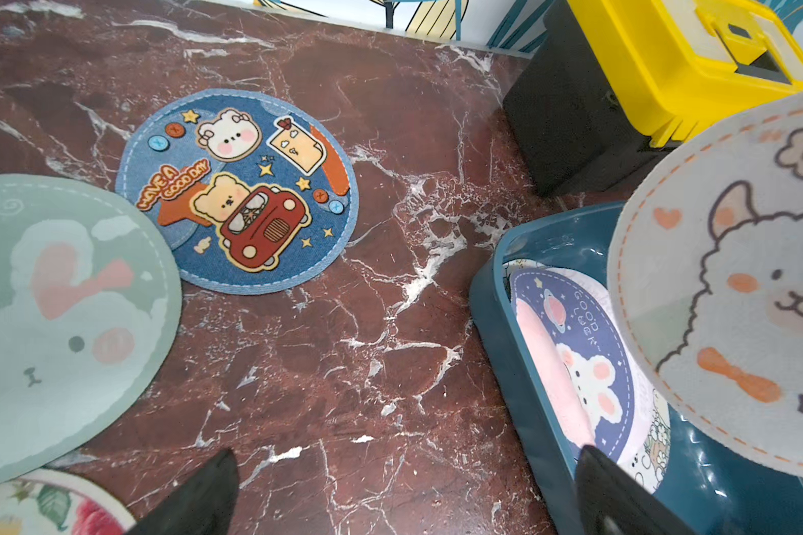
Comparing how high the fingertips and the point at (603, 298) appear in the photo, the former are lower.
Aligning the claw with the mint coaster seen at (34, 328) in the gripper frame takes 22 cm left and 4 cm down.
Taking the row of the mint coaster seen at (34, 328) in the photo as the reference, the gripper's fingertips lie below it.
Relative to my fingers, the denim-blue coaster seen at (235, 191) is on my left.
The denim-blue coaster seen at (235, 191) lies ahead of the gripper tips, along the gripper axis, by 22 cm.
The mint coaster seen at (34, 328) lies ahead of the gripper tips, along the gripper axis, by 11 cm.
